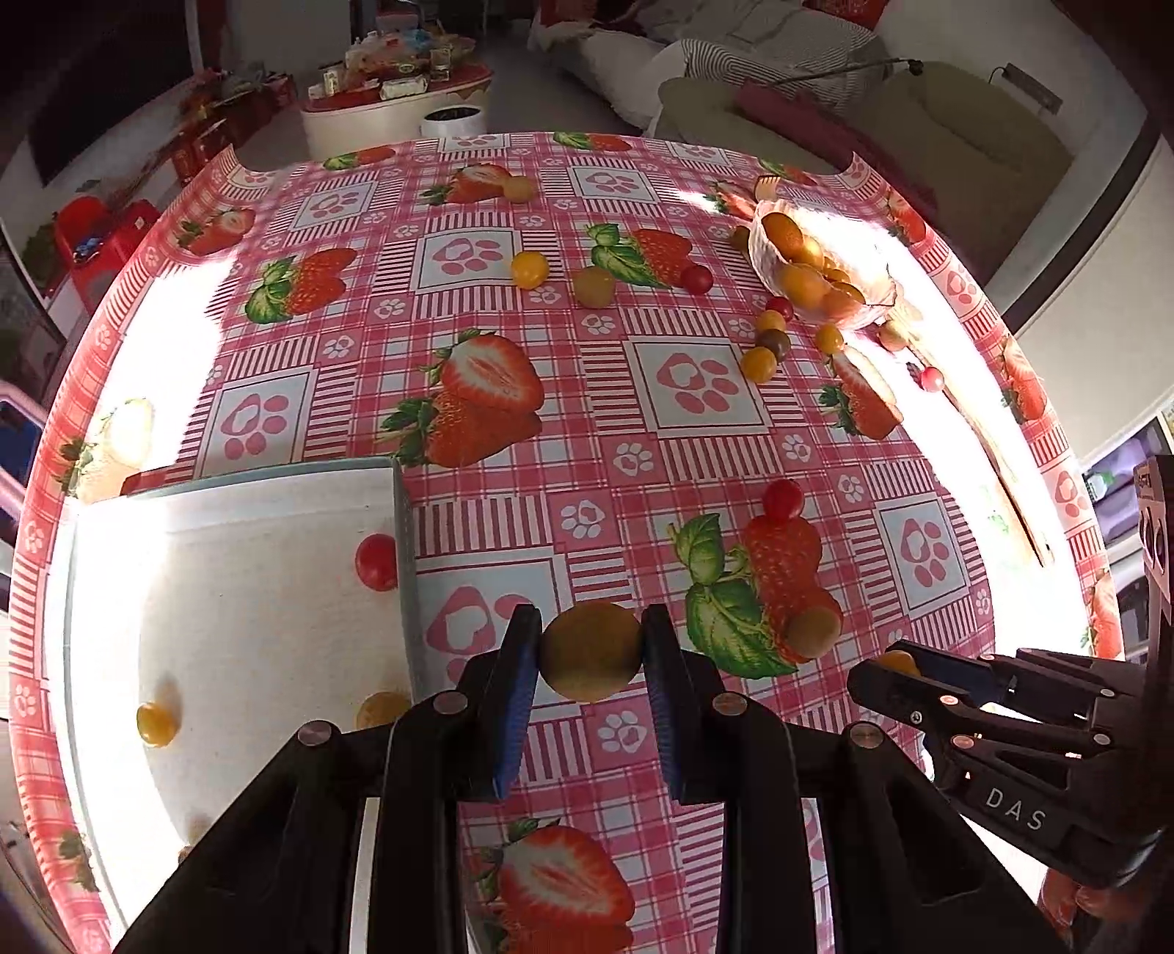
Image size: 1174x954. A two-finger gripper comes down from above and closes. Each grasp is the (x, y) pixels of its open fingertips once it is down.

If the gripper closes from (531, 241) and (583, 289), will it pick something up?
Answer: No

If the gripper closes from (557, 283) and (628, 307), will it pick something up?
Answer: Yes

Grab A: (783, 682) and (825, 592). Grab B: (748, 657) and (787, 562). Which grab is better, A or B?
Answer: A

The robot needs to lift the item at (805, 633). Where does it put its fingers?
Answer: [[794, 589], [814, 681]]

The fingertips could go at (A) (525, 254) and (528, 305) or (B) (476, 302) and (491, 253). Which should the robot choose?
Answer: A

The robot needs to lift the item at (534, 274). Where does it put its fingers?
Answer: [[497, 266], [557, 293]]

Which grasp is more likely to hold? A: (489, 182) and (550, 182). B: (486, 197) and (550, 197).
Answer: B

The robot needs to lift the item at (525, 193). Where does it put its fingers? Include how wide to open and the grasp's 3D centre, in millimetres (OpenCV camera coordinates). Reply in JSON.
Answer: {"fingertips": [[486, 208], [546, 185]], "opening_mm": 64, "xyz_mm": [-60, -248, 303]}

